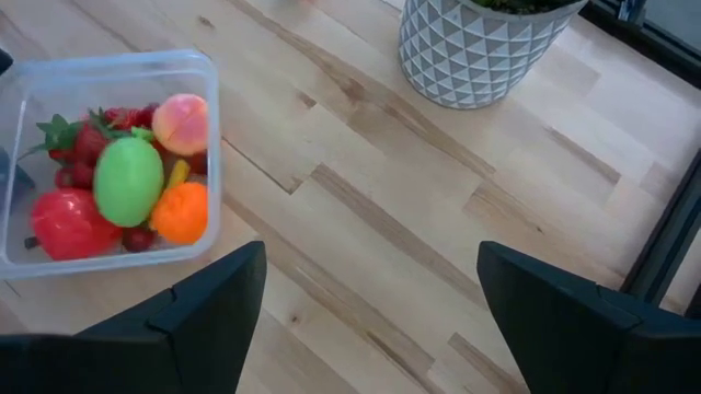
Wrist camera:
the green fruit width (real) - 4.8 cm
length estimate for the green fruit - 6.9 cm
the red berry at (137, 235) depth value - 28.7 cm
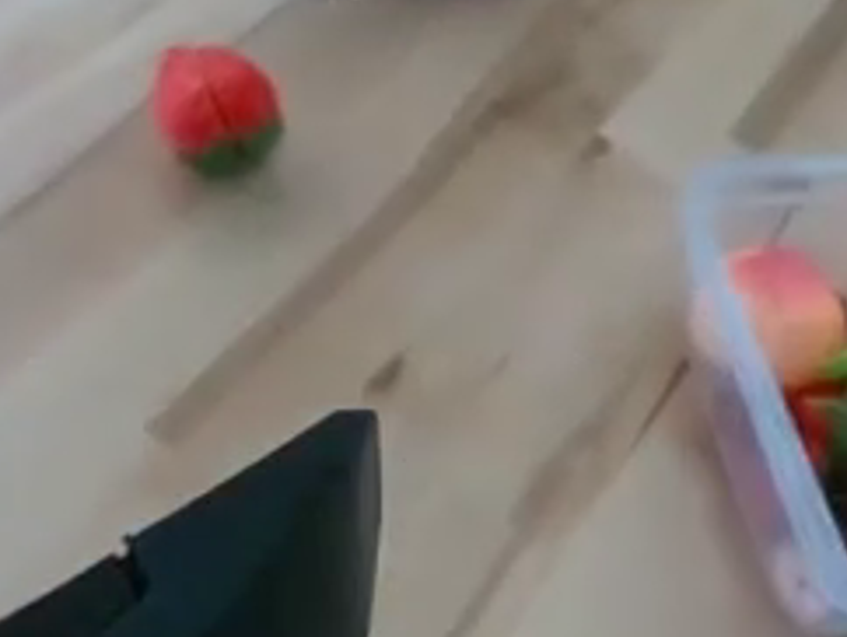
the small red strawberry at (218, 117) width (real) - 4.4 cm
the small red strawberry at (218, 117) depth value - 40.2 cm
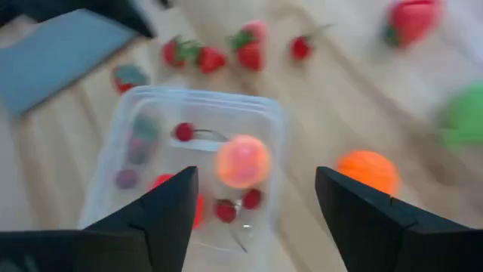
the red fruit at (225, 211) width (real) - 2.1 cm
the red fruit at (225, 211) depth value - 24.6 cm
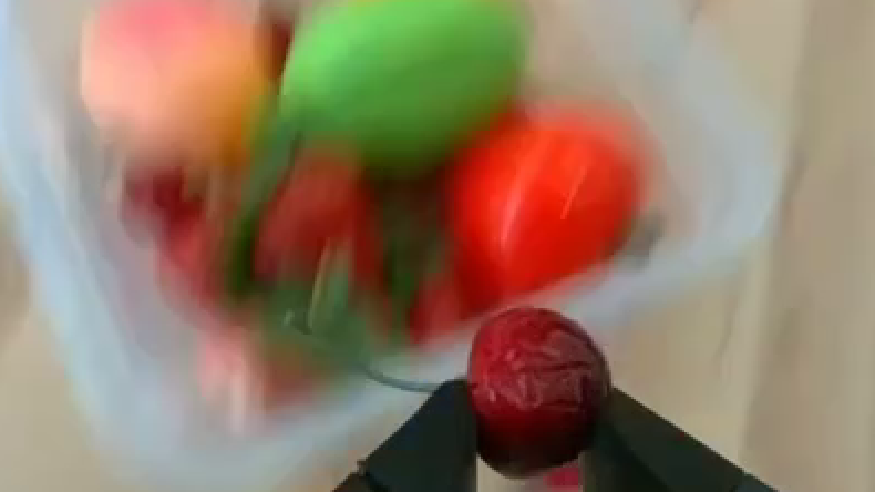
the cherry at (539, 377) width (real) - 1.9 cm
the cherry at (539, 377) depth value - 9.3 cm
